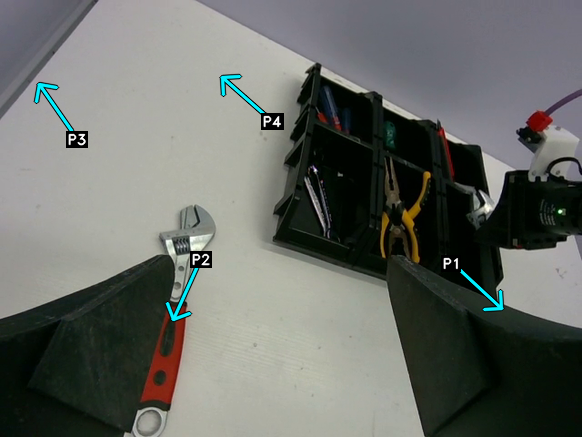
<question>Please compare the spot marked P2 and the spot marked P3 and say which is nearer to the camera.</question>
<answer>The spot marked P2.</answer>
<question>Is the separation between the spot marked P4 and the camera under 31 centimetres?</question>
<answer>Nope.</answer>
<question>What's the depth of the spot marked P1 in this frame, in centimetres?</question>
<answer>8.8 centimetres.</answer>
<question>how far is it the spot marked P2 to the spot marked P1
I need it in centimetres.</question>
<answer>34.9 centimetres.</answer>
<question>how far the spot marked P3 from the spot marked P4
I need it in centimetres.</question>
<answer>25.1 centimetres.</answer>
